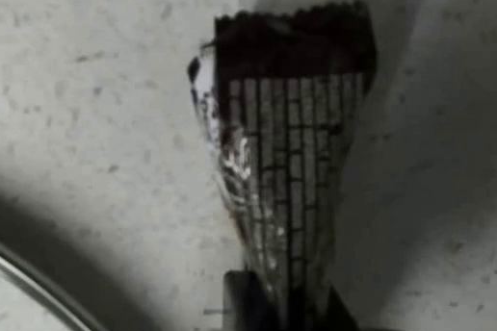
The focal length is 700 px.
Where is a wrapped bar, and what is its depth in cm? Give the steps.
Location: (293, 136)
Edge pixels: (277, 14), (307, 322)
Span in the image = √((307 - 277)² + (322 - 14)²) = 309 px
Actual span ≈ 6.1 cm
Distance = focal length · actual span / span in the image = 700 · 6.1 / 309 = 13.8 cm
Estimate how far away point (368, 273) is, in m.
0.175
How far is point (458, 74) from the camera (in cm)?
15.7
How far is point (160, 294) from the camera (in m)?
0.180
